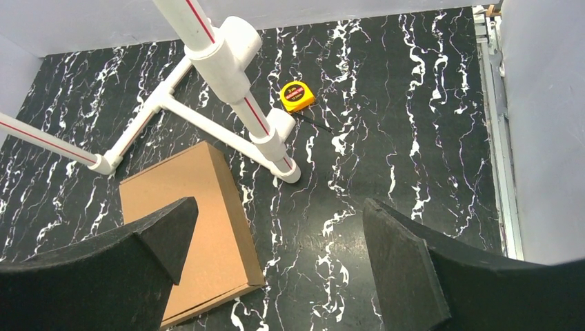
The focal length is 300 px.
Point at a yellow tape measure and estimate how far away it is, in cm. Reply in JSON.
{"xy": [297, 96], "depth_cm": 56.7}
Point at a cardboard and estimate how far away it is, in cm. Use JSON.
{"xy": [222, 272], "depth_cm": 43.7}
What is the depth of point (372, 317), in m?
0.423
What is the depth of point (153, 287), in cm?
10.2
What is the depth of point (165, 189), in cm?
51.5
